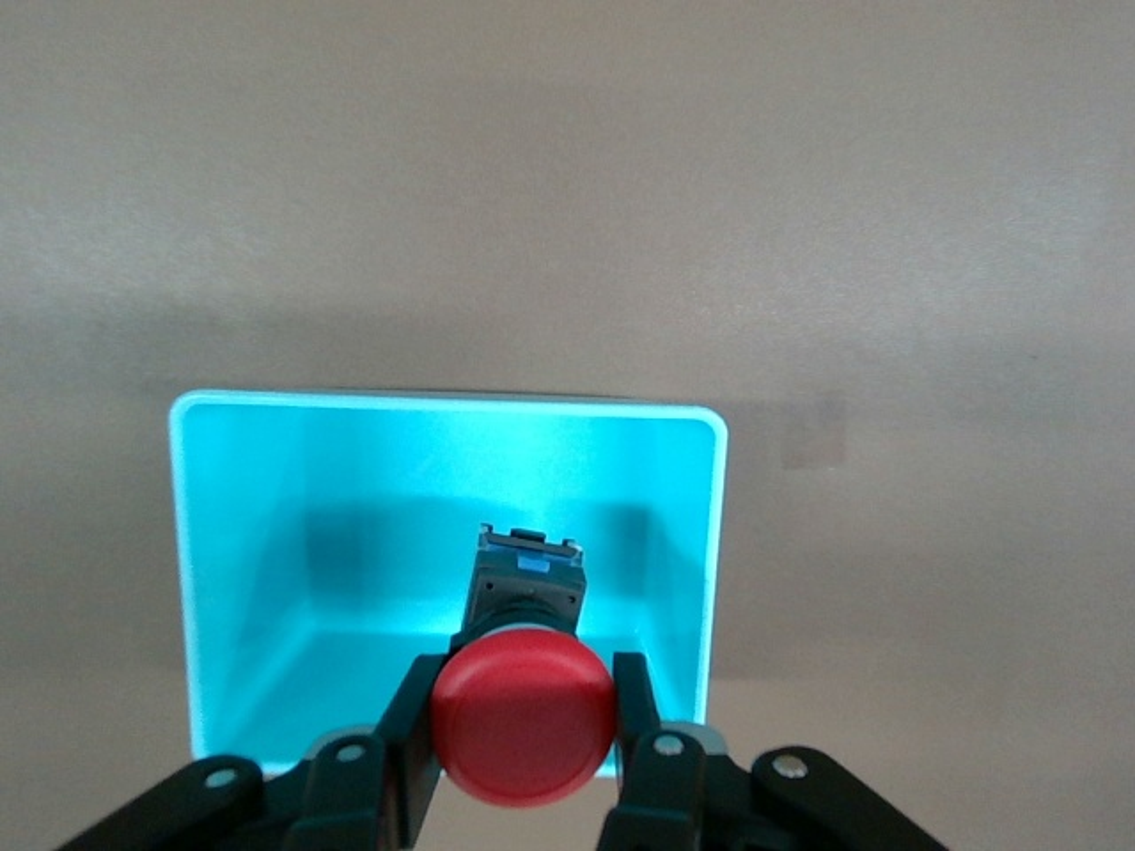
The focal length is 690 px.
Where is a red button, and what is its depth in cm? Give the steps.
Pixel: (522, 704)
Edges: (431, 717), (614, 717)
Apparent size = 614 - 431 = 183 px
True size ≈ 3.6 cm
Depth = focal length × true size / apparent size = 690 × 3.6 / 183 = 13.6 cm
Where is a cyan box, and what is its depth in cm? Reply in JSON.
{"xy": [332, 513], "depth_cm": 24.9}
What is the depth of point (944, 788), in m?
0.282
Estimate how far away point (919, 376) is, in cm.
25.0
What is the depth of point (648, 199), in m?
0.235
